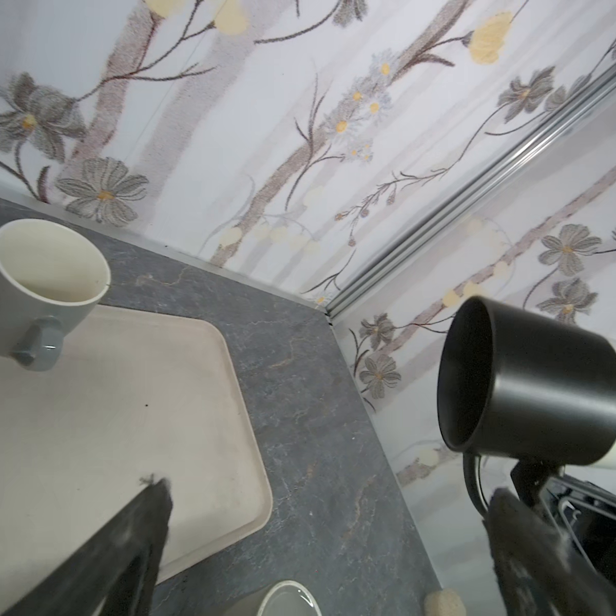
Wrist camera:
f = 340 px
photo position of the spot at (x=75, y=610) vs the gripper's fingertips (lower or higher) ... Lower.
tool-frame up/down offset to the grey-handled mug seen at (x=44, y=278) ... Down 3.2 cm.
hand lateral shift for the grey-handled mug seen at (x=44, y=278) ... Left 25.2 cm.
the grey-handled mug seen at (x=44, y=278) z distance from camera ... 30.8 cm.
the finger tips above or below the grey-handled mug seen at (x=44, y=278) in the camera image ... Below.
